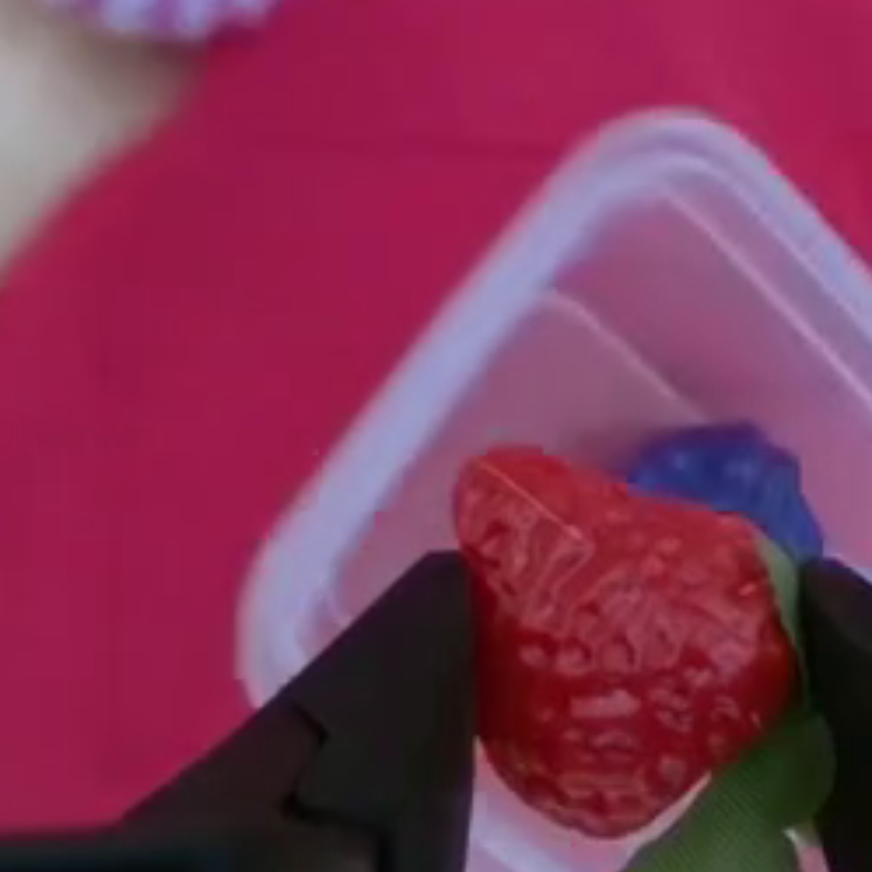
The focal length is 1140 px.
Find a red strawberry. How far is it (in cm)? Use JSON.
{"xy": [618, 642], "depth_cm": 9.4}
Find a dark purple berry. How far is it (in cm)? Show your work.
Location: (726, 467)
Opposite edges: (649, 435), (809, 506)
Size in the image = sqrt((809 - 649)^2 + (506 - 435)^2) = 175 px
True size ≈ 3.5 cm
Depth = focal length * true size / size in the image = 1140 * 3.5 / 175 = 22.8 cm
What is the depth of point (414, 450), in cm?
16.7
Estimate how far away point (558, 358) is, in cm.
23.4
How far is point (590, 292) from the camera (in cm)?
23.3
